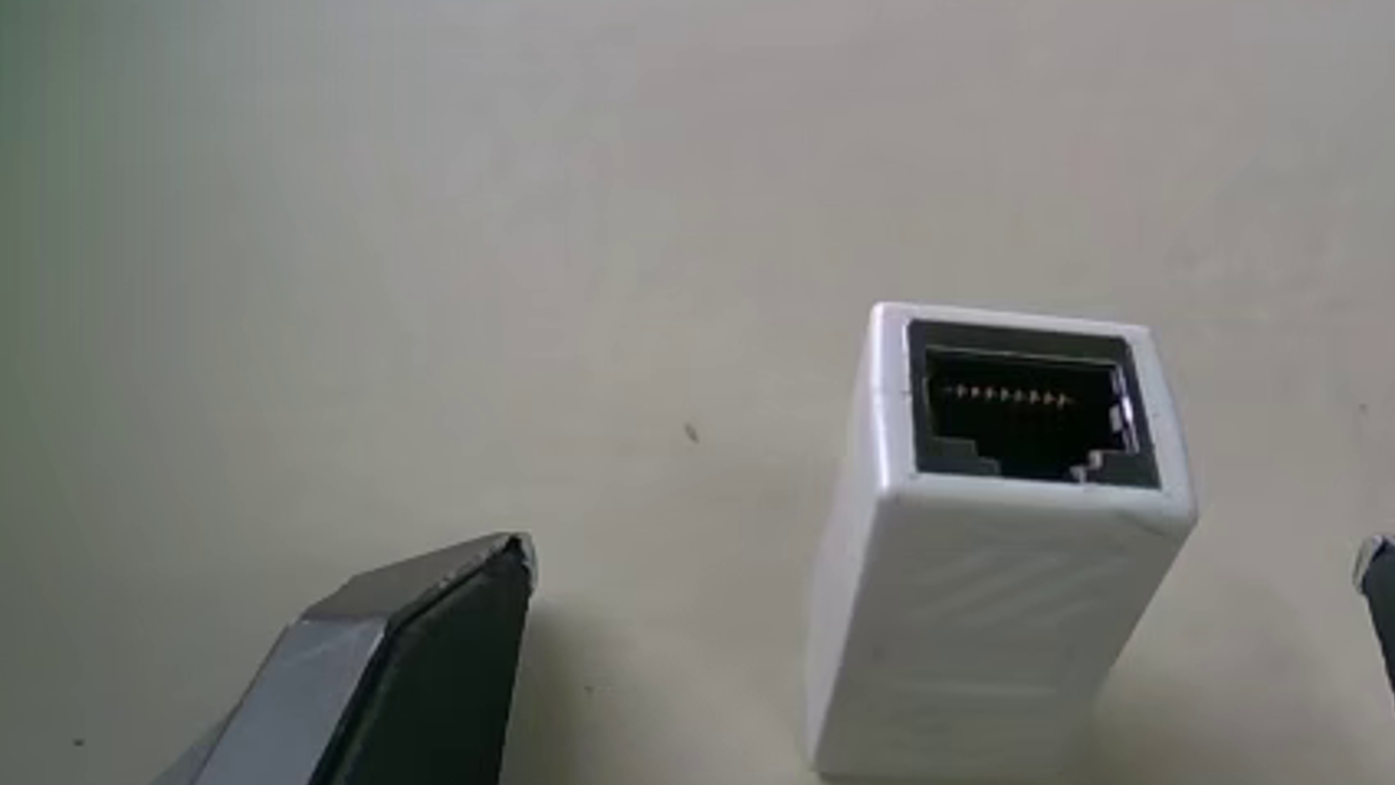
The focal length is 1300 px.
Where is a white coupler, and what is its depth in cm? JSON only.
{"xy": [996, 546], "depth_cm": 8.5}
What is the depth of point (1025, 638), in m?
0.090
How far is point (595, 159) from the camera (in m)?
0.140
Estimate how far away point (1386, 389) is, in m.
0.141
